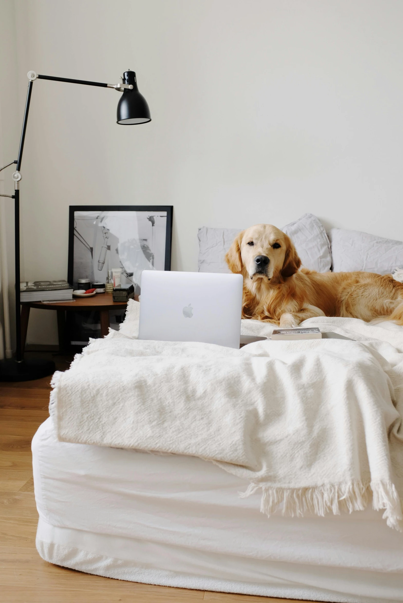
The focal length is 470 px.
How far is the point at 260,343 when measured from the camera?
1350mm

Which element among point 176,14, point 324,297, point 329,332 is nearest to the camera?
point 329,332

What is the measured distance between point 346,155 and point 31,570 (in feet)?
8.10

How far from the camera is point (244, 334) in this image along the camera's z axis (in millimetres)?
1875

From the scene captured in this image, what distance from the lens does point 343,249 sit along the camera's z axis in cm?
246

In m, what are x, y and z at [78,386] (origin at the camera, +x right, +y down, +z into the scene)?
(-0.26, 0.18, 0.99)

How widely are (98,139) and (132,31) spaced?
2.13ft

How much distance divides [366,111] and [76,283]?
1983mm

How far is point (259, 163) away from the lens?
2760 millimetres

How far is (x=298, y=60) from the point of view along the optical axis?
265 cm

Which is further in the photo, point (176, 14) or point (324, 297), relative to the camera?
point (176, 14)

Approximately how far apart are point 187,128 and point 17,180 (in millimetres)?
1040

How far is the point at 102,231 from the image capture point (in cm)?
295

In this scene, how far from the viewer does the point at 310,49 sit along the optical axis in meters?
2.63

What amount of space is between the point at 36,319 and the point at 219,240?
1.37 meters

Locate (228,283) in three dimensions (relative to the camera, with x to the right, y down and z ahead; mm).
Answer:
(83, -57, 1435)

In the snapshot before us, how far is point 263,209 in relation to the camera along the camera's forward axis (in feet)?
9.10

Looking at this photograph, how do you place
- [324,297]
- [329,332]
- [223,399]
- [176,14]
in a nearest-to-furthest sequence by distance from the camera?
[223,399] → [329,332] → [324,297] → [176,14]

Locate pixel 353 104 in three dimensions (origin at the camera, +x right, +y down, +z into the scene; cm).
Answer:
(85, -111, 263)

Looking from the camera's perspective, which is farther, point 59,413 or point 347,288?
point 347,288

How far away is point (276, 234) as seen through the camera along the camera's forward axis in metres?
2.13

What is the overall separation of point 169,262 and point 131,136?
80 cm

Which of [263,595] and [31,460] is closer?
[263,595]
